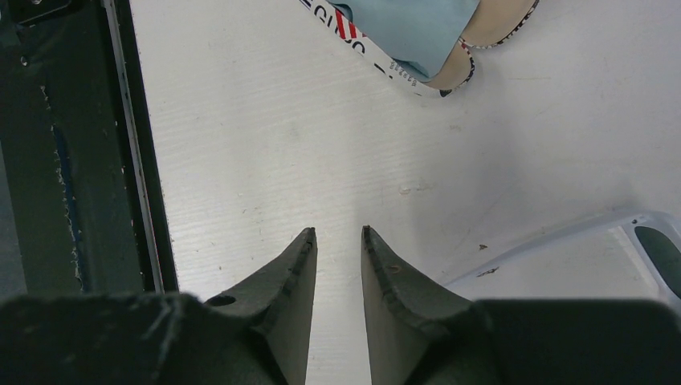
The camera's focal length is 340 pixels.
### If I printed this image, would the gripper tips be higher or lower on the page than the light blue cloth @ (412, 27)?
lower

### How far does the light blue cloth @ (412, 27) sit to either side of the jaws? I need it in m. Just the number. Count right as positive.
0.045

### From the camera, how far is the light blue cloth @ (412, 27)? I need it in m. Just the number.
0.202

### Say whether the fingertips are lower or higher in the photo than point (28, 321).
higher

